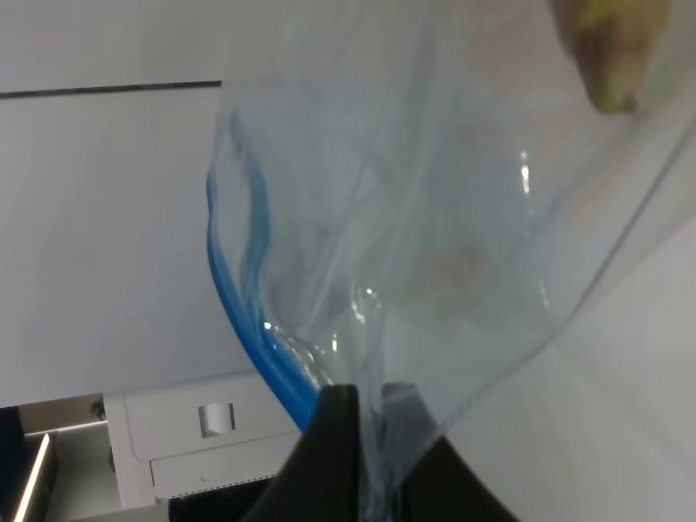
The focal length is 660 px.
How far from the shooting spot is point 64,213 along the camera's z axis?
495 mm

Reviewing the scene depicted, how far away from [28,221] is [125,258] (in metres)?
0.072

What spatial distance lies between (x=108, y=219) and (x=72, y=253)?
39mm

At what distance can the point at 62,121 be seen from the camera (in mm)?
470

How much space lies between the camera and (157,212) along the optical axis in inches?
20.01

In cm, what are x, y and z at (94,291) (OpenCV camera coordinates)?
(-20.2, 2.4, 52.6)

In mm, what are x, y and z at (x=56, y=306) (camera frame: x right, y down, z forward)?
(-230, 34, 523)

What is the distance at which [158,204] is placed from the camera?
50.6 cm

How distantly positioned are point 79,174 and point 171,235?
3.08 inches

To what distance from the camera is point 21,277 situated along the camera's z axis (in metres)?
0.508

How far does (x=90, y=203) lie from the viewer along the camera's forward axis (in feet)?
1.626

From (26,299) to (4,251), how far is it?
0.041m

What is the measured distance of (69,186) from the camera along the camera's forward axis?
488 mm

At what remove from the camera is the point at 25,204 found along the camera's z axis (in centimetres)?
48.8
